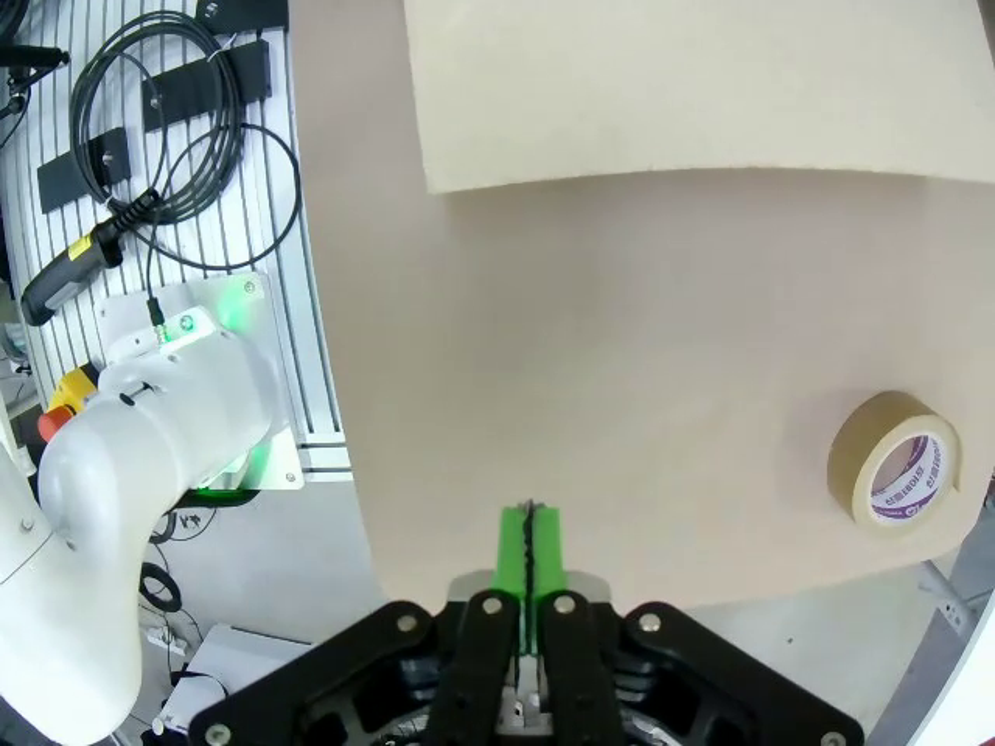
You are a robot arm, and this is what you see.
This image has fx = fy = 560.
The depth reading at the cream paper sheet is 22.6cm.
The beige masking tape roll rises 5.1cm from the work surface.
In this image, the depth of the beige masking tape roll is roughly 38.7cm.
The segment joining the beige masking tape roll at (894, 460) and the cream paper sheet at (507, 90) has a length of 42.0cm.
